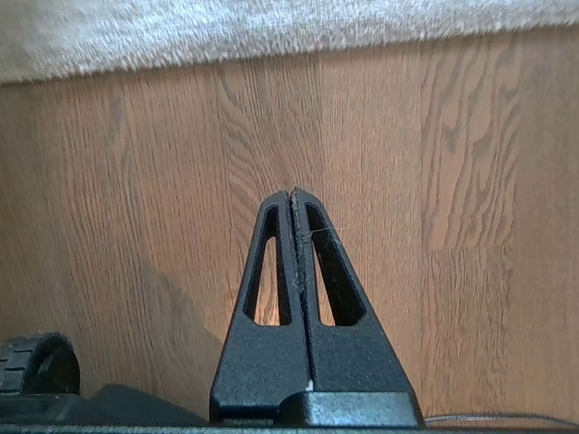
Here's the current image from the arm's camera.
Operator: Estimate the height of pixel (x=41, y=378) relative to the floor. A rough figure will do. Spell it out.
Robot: nine centimetres
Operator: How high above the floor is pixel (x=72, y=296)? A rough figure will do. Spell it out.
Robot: zero centimetres
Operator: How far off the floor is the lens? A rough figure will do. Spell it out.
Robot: fifty-one centimetres
